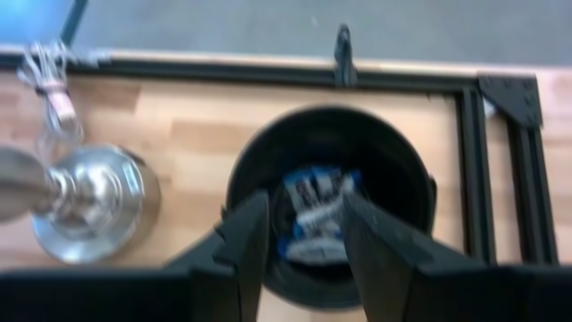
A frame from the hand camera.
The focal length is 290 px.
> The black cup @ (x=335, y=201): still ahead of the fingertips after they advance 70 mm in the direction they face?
Yes
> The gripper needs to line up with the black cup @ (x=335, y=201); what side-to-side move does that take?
37 mm to the right
